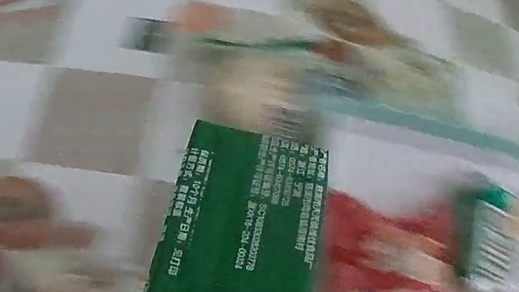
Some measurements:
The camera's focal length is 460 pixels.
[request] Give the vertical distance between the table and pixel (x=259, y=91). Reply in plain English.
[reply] It's 0.8 inches up.
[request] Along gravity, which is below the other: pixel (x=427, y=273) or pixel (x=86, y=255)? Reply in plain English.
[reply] Pixel (x=86, y=255) is lower.
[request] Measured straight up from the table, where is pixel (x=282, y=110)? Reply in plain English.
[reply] It's 0.8 inches up.
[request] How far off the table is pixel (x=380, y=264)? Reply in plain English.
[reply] Its height is 1.4 inches.
